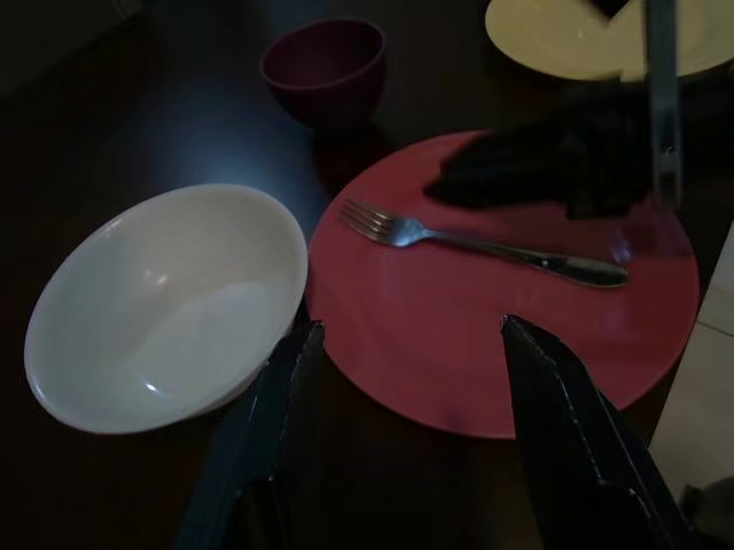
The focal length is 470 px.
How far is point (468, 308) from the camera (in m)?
0.260
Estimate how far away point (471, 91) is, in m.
0.378
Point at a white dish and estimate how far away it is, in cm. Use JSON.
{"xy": [562, 39], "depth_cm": 39.7}
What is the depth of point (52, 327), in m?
0.256
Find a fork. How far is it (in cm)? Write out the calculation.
Position in the image: (385, 228)
Edges: (338, 215), (624, 284)
Size in the image = sqrt((624 - 338)^2 + (284 - 215)^2) = 294 px
Real size: about 17.0 cm
Depth = focal length * real size / size in the image = 470 * 17.0 / 294 = 27.2 cm
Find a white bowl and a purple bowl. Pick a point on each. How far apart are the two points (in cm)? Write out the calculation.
White bowl: pixel (162, 315), depth: about 28.5 cm
Purple bowl: pixel (322, 69), depth: about 38.4 cm
Gap in the image plane: about 21.3 cm
Depth gap = 38.4 - 28.5 = 9.9 cm
Total distance = sqrt(gap in the image plane^2 + depth gap^2) = sqrt(21.3^2 + 9.9^2) = 23.5 cm
